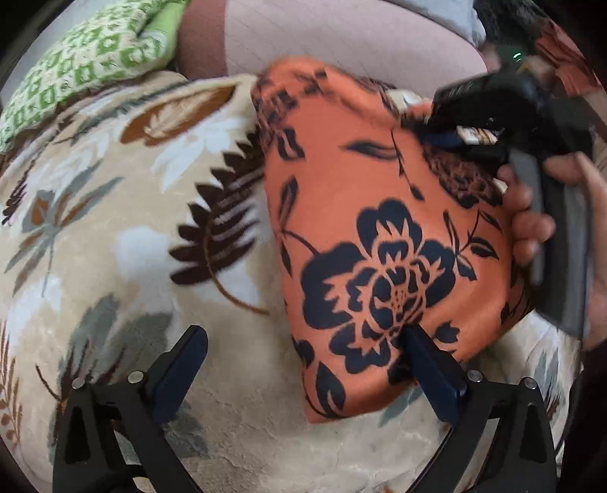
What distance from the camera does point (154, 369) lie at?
66mm

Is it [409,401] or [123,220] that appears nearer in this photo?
[409,401]

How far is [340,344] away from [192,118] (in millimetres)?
263

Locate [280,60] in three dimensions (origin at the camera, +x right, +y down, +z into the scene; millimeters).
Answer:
(-20, -184, 156)

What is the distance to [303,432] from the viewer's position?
0.318 ft

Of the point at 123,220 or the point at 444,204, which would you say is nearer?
the point at 444,204

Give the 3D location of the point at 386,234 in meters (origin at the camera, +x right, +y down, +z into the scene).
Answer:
(0.036, -0.011, 0.095)

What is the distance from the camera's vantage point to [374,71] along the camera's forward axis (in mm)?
318

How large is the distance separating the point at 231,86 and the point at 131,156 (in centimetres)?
17.1

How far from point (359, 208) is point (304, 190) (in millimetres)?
27

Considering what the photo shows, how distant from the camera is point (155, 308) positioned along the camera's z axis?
11.5cm

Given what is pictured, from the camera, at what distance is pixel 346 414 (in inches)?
3.24

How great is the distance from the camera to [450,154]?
0.153 meters

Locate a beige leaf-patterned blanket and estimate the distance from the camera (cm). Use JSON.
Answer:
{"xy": [113, 227], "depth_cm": 13.4}

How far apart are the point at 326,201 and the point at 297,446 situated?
0.405ft

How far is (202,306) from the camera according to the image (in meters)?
0.121

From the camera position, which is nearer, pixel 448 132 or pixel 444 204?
pixel 444 204

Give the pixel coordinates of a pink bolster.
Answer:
(341, 38)

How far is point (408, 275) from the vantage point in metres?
0.096

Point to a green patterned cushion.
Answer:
(87, 57)
